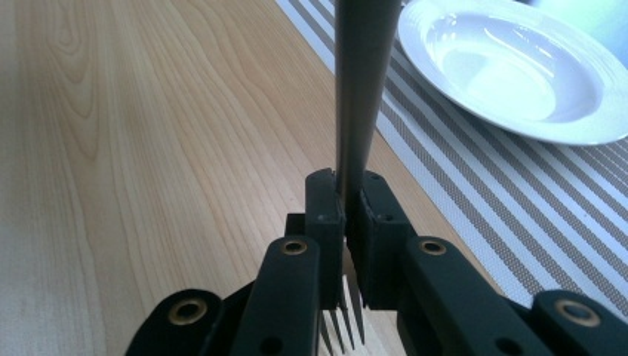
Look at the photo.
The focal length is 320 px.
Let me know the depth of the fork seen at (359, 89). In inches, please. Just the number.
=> 2.3
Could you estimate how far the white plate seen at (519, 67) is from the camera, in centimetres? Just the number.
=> 31.8
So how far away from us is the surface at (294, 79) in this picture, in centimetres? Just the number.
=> 27.8
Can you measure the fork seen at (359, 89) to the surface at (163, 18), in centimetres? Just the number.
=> 32.4
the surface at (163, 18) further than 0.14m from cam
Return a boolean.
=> True
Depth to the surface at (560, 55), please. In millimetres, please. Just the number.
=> 312
